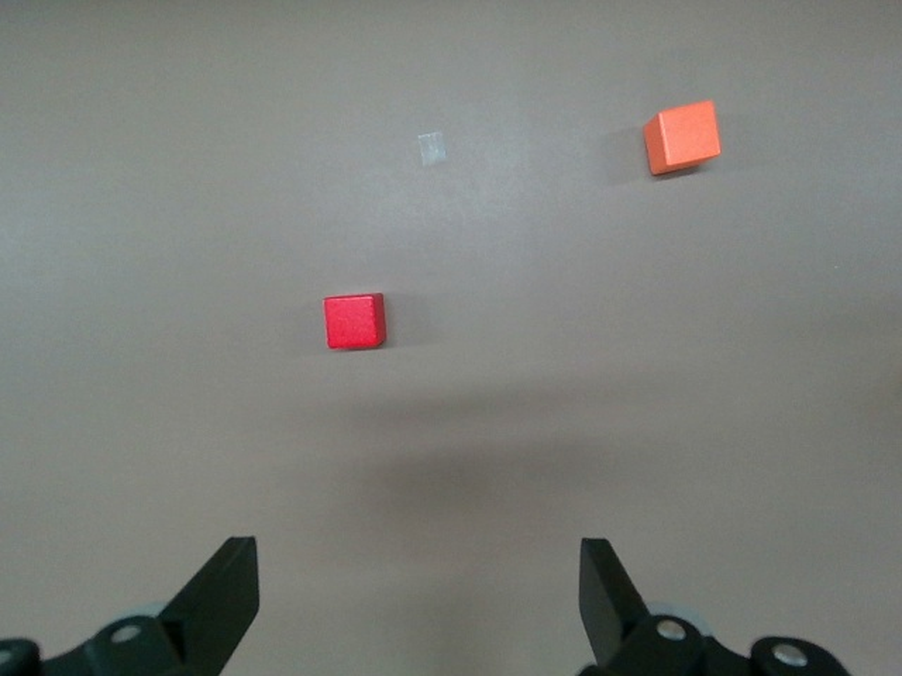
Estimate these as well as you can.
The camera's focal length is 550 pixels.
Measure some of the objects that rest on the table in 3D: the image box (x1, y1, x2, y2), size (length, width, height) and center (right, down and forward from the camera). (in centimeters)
orange cube: [644, 100, 722, 175]; [5.8, 5.4, 4.6]; [21.4, -18.5, 51.4] cm
red cube: [324, 293, 386, 349]; [5.2, 4.9, 5.4]; [-9.2, -1.8, 54.6] cm

